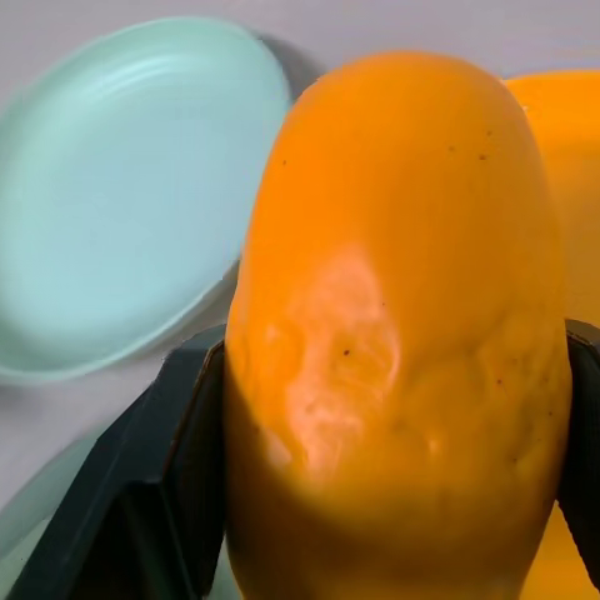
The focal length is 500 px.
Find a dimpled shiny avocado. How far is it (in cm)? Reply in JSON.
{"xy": [396, 403], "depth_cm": 6.1}
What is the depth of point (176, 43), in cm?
25.7
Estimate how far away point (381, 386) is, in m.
0.061
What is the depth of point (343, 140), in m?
0.069
